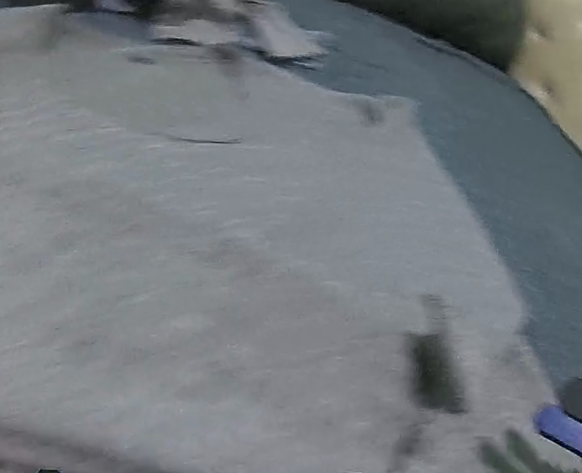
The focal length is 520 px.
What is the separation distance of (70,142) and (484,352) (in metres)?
0.262

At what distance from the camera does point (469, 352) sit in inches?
11.42

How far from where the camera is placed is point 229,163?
30.0 centimetres

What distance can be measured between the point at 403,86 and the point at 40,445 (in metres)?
0.625

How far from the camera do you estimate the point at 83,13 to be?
39.0 centimetres

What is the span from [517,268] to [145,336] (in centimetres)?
37.3

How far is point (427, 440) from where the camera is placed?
23.0 centimetres

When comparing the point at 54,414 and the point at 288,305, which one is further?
the point at 288,305

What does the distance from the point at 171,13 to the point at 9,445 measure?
407 mm

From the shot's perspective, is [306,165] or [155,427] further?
[306,165]

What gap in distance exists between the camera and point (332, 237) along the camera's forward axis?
0.296 metres

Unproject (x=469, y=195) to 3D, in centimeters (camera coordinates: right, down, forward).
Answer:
(18.0, -4.7, 50.1)

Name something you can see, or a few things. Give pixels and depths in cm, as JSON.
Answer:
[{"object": "grey knit sweater", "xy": [72, 274], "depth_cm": 19.1}]

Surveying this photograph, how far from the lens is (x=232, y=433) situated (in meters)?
0.179

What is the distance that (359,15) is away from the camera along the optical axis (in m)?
0.834

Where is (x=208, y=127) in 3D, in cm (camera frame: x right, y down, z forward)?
(-5.0, -7.0, 32.1)

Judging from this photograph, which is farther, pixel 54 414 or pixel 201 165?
pixel 201 165

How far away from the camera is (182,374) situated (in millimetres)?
186
